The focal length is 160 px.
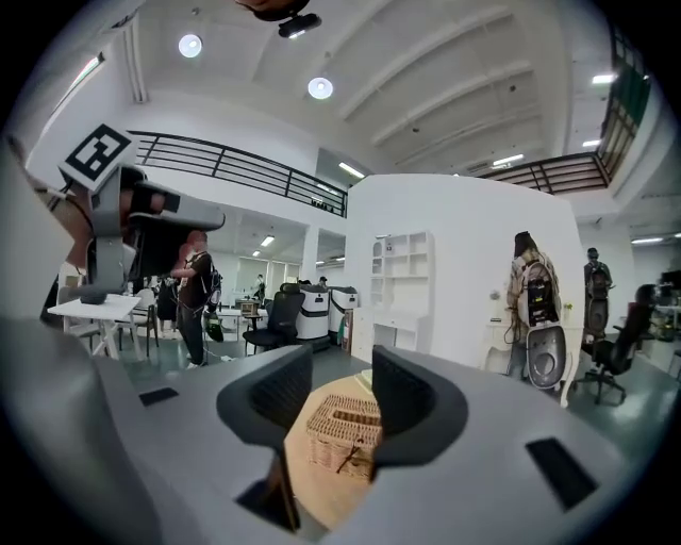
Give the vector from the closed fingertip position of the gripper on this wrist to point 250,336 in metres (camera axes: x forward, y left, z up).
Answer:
(1.487, 1.017, -0.705)

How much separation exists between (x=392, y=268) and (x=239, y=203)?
2.904 m

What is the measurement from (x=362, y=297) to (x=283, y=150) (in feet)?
12.545

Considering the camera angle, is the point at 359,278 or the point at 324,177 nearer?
the point at 359,278

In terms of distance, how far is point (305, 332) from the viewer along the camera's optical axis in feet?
7.465

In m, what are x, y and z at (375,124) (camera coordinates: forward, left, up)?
(3.855, -1.025, 4.453)

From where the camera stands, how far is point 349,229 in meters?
3.658

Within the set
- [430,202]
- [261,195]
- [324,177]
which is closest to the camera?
[430,202]

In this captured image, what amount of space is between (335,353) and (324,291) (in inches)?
39.61

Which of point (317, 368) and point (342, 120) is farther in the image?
point (342, 120)

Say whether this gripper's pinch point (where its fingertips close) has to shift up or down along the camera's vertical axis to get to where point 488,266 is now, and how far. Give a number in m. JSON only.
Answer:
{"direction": "up", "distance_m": 0.089}

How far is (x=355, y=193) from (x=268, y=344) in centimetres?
352.0

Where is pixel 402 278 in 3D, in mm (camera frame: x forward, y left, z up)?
(2382, -944, -133)

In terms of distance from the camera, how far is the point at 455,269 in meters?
1.809

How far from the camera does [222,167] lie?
7.997 ft

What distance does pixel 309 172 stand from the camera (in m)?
3.577

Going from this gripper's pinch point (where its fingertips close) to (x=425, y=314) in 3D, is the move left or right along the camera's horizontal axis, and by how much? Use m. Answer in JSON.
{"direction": "right", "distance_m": 1.090}

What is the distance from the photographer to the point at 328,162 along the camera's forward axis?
5.056 m

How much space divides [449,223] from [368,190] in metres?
1.956

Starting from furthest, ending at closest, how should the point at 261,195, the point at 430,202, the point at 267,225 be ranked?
the point at 267,225 > the point at 261,195 > the point at 430,202

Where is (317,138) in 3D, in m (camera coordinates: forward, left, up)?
(3.530, 0.630, 3.455)

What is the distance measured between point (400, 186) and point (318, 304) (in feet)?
8.168

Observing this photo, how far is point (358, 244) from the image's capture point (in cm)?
335.7

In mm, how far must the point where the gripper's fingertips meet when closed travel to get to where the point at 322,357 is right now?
2420

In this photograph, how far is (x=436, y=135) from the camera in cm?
361.1

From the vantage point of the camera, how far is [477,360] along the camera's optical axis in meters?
1.435

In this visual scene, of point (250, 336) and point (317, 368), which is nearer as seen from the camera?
point (250, 336)
